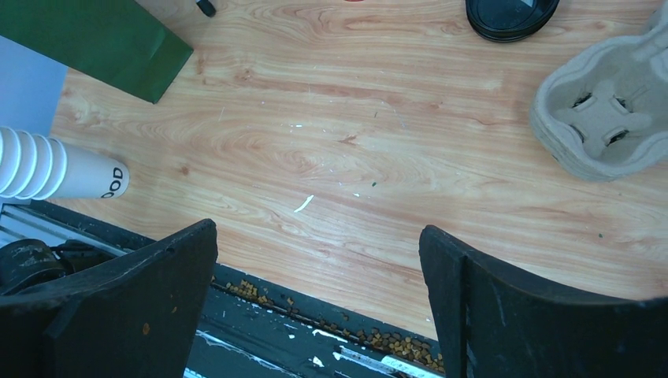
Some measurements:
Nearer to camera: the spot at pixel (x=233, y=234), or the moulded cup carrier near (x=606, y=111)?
The moulded cup carrier near (x=606, y=111).
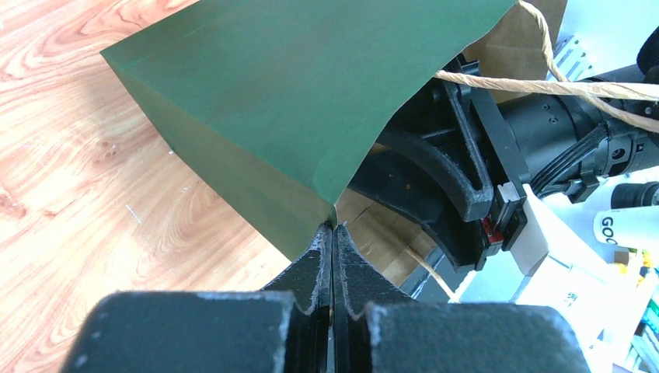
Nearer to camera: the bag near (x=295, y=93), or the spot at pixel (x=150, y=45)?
The bag near (x=295, y=93).
